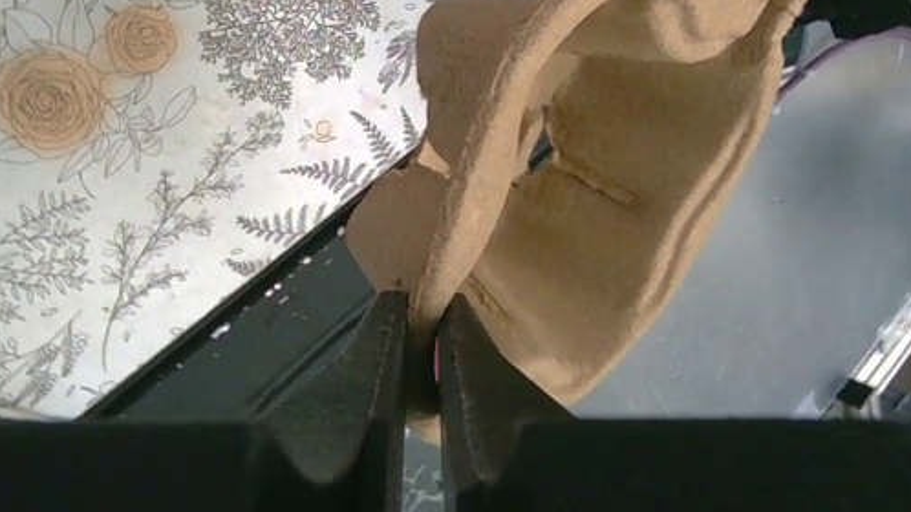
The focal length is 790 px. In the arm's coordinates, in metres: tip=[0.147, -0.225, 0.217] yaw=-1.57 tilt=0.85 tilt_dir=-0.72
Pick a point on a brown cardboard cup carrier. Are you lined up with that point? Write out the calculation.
Brown cardboard cup carrier: pixel (643, 94)
Spot straight below the gripper: (118, 131)
Gap right in the picture: about 0.070 m
Gap up in the picture: about 0.032 m
Picture right, in the arm's axes = (cos(yaw), sin(yaw)) = (cos(-1.57), sin(-1.57)) = (0.001, -1.000)
Picture up, in the arm's axes = (-sin(yaw), cos(yaw)) = (1.000, 0.001)
Move = gap right * picture right + gap up * picture up = 0.070 * (0.001, -1.000) + 0.032 * (1.000, 0.001) = (0.032, -0.070) m
Goal = tip + move = (0.147, -0.225) + (0.032, -0.070) = (0.179, -0.295) m
Distance to move = sqrt(0.032^2 + (-0.070)^2) = 0.077 m
Lined up (within 0.02 m)? 0.077 >= 0.02, so no
